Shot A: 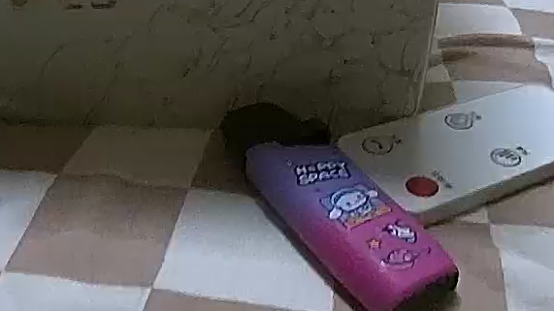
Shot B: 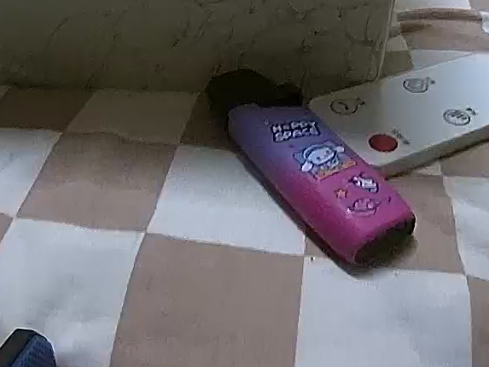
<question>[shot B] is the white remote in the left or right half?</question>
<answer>right</answer>
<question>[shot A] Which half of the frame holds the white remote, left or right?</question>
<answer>right</answer>
